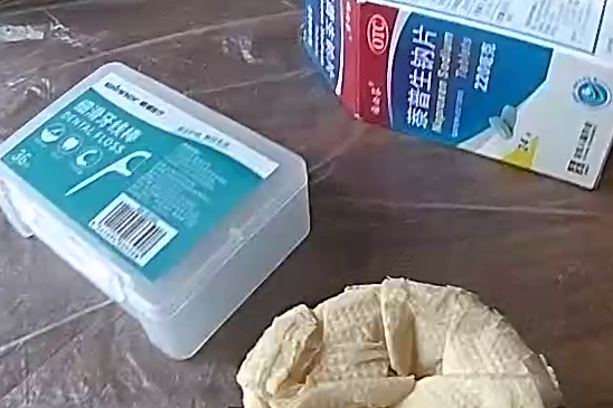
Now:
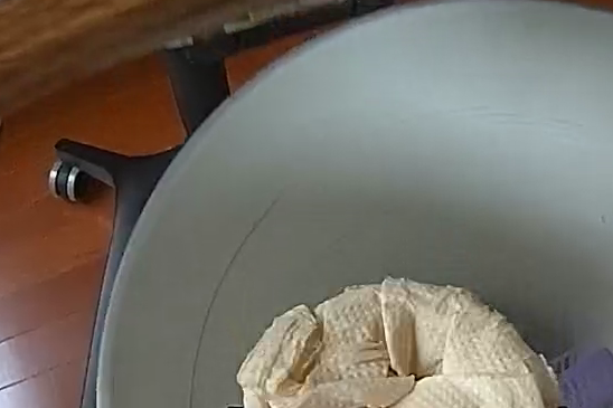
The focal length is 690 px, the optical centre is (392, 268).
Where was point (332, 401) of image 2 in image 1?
moved
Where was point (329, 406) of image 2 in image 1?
moved
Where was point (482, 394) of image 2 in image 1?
moved
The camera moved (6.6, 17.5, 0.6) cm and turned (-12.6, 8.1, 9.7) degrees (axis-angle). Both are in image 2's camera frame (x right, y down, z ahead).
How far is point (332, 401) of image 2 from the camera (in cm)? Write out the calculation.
Same point in image 1: it moved, so can't triangulate
Estimated depth: about 10.4 cm
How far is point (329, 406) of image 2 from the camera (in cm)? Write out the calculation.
Same point in image 1: it moved, so can't triangulate
Estimated depth: about 10.4 cm
